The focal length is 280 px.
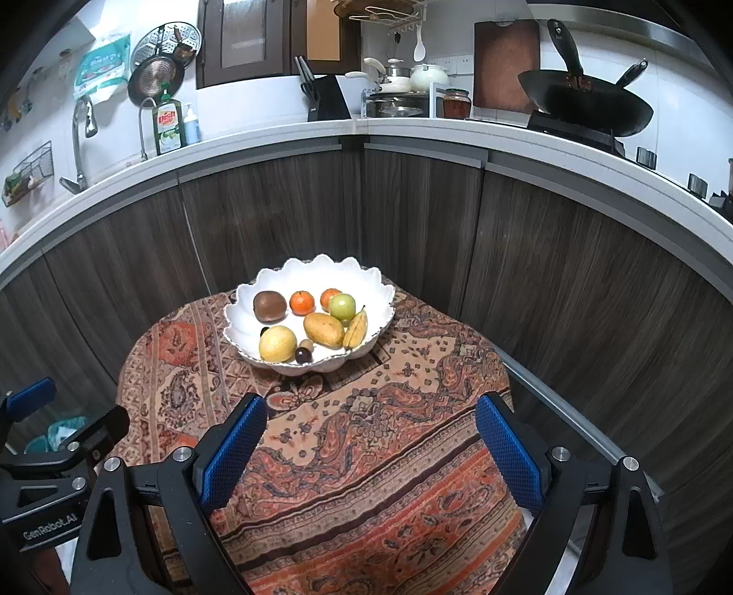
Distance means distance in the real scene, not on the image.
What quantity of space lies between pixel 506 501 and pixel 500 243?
1.248 feet

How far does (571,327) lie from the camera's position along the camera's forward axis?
35.2 centimetres

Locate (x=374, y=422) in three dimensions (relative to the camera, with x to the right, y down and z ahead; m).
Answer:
(0.005, 0.139, 0.347)

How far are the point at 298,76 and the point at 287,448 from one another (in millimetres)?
1288

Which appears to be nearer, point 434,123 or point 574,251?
point 574,251

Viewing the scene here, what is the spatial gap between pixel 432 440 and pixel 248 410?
285mm

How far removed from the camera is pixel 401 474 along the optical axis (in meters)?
0.288

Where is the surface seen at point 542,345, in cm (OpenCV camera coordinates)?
(29.0, 5.2, 41.4)

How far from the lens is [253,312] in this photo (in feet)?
1.588

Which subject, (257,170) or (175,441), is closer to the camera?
(175,441)

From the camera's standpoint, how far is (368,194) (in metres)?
0.676

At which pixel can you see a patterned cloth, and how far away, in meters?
(366, 457), 0.308 meters

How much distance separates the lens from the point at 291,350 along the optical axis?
16.04 inches

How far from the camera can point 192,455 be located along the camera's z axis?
6.7cm

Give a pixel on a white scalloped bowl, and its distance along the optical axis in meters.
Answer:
(275, 283), 0.533 meters

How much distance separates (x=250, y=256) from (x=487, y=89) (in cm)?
98.0

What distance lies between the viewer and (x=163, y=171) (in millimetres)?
401

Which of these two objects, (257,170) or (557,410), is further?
(257,170)

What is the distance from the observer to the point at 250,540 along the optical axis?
210 millimetres
